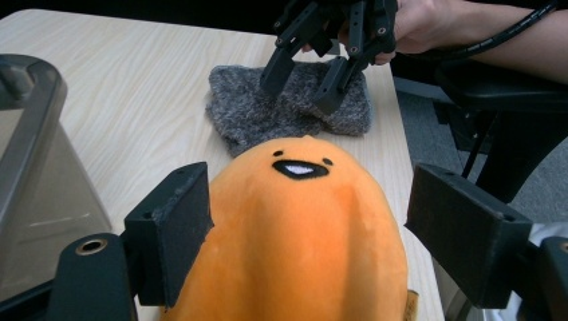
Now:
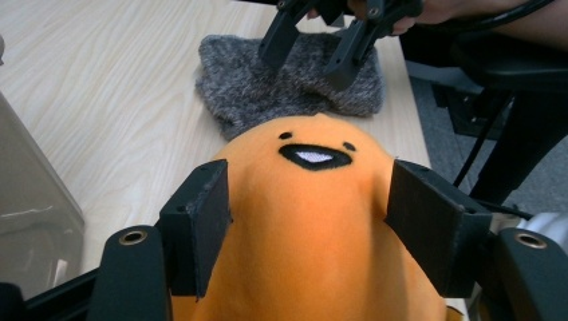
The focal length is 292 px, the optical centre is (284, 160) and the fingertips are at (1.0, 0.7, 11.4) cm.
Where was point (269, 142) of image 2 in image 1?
[265, 158]
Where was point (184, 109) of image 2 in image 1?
[195, 130]
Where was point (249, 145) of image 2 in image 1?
[250, 160]
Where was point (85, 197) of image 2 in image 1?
[111, 206]
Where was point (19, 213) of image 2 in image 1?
[56, 220]
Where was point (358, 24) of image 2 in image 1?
[341, 59]
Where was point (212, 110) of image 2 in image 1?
[220, 131]
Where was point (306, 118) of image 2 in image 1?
[295, 139]
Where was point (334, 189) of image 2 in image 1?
[312, 192]
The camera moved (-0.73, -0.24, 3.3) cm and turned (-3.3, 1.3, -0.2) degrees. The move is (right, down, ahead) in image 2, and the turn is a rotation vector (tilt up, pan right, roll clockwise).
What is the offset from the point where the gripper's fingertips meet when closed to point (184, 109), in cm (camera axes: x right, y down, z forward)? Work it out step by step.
Same point in image 1: (195, 130)
Lens distortion: small
Corrected for the turn = (195, 130) rotated by (3.3, -1.3, 0.2) degrees = (187, 112)
Shift in x = 187 - 184 = 3 px, too small to triangulate
Depth: about 27.2 cm
Right of the camera: about -9.4 cm
Down from the camera: about -4.9 cm
Offset = (right, down, depth) - fingertips = (-9.4, -4.9, 27.2) - (1.0, 0.7, 11.4) = (-10.4, -5.6, 15.8) cm
Would closing now pinch that exact spot? no
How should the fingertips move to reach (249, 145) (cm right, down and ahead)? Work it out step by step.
Same point in image 1: (250, 160)
Lens distortion: small
Corrected for the turn = (250, 160) rotated by (3.3, -1.3, 0.2) degrees = (243, 143)
Shift in x = 243 - 249 = -6 px, too small to triangulate
Depth: about 10.9 cm
Right of the camera = (x - centre x) * depth / focal length = (249 - 284) * 10.9 / 292 = -1.3 cm
Down from the camera = (y - centre y) * depth / focal length = (145 - 160) * 10.9 / 292 = -0.6 cm
Offset = (right, down, depth) - fingertips = (-1.3, -0.6, 10.9) - (1.0, 0.7, 11.4) = (-2.3, -1.3, -0.5) cm
Would closing now pinch that exact spot? maybe
